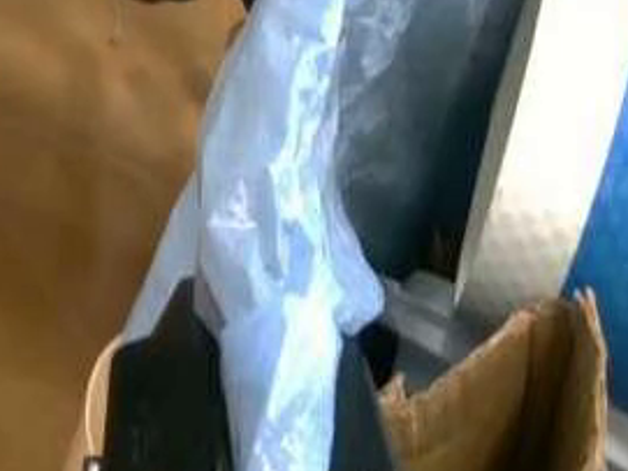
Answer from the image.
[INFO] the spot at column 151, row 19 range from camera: 1.6 m
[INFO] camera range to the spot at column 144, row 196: 1.3 m
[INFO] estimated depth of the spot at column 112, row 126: 1.3 m
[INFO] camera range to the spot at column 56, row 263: 1.1 m
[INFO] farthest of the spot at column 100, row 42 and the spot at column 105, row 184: the spot at column 100, row 42
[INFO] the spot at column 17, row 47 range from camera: 1.3 m
